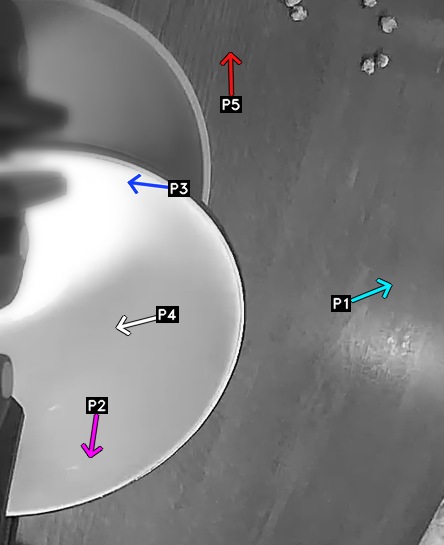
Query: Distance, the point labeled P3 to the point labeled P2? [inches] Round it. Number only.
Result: 3
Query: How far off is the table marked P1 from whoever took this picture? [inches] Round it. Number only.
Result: 20
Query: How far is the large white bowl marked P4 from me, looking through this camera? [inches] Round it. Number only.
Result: 7
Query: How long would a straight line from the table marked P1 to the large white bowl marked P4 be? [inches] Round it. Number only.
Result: 14
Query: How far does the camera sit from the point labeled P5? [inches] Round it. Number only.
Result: 13
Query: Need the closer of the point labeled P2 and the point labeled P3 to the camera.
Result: point labeled P3
